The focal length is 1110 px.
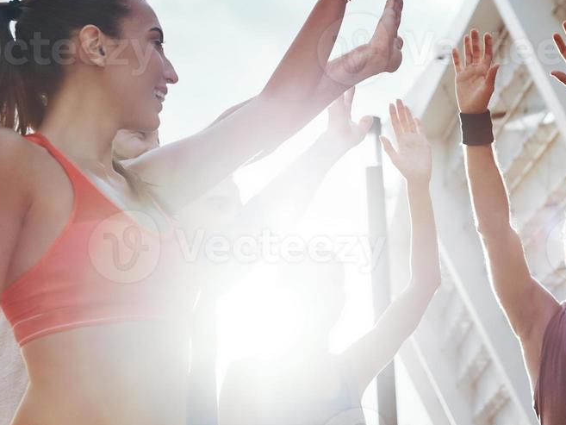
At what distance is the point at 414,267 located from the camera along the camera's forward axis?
4141 mm

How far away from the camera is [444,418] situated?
124ft

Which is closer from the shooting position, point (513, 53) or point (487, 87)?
point (487, 87)

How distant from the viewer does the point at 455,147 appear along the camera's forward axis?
29.9m

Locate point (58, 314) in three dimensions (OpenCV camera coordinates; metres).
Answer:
(-0.34, 0.16, 1.75)

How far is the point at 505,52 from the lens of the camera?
80.0 ft

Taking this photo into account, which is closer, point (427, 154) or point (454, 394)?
point (427, 154)

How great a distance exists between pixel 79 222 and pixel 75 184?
66mm

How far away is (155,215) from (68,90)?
0.89 ft

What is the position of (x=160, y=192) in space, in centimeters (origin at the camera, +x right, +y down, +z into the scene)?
(-23, -4, 212)

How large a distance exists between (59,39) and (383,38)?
93 cm

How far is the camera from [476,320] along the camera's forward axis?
1077 inches

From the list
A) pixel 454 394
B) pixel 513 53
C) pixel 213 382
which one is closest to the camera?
pixel 213 382

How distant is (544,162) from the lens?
83.5 ft

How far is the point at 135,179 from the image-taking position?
6.77ft

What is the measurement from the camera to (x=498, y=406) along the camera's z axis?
33.3 meters

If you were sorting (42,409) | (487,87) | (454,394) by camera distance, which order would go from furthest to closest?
(454,394) → (487,87) → (42,409)

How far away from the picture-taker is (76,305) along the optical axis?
176 cm

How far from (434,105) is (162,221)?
26.9 m

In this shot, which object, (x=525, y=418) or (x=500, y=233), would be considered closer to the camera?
(x=500, y=233)

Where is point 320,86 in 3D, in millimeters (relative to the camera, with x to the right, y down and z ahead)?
(78, -261, 2327)

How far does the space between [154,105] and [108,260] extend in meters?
0.39

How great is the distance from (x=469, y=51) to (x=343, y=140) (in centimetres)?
96
